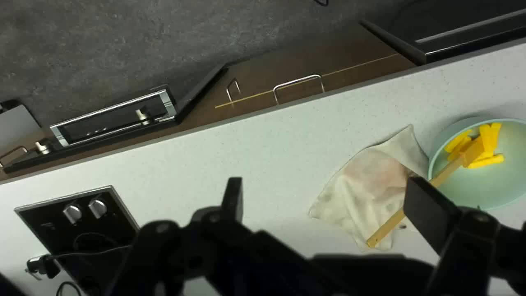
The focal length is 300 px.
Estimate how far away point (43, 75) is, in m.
1.658
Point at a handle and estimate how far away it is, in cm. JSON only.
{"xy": [309, 77], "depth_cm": 68.4}
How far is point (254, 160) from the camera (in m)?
0.622
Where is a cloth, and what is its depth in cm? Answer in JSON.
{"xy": [360, 197], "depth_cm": 62.2}
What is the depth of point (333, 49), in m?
0.947
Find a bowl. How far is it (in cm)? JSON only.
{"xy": [485, 187], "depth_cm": 54.6}
